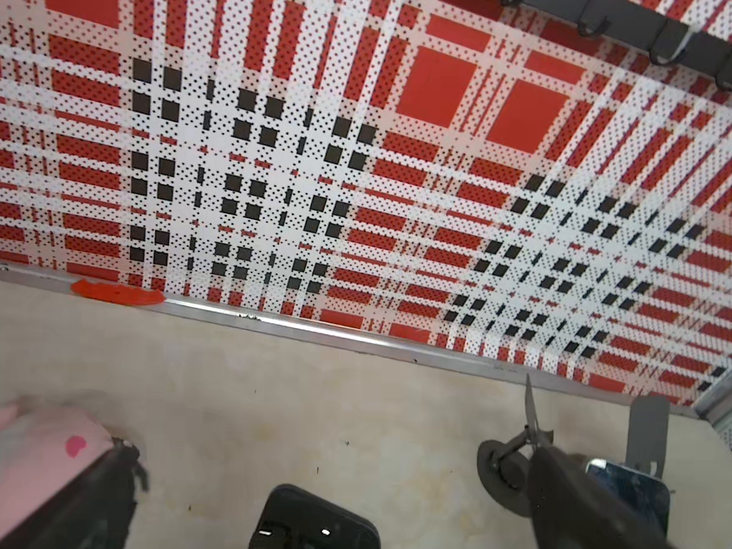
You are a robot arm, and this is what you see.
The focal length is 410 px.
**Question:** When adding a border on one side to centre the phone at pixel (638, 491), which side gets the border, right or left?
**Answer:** right

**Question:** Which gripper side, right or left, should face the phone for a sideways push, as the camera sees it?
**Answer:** right

